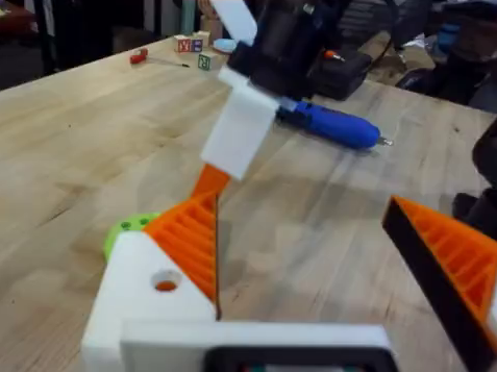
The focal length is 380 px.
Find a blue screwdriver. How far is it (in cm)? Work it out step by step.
Pixel: (346, 128)
Edges: (331, 139), (340, 113)
Span in pixels = √((340 − 331)² + (139 − 113)²) = 28 px
Physical span ≈ 4.2 cm
Distance = focal length × physical span ÷ span in pixels = 380 × 4.2 ÷ 28 = 57.0 cm
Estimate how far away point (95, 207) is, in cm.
43.1
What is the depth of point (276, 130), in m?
0.630
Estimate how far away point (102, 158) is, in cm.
51.2
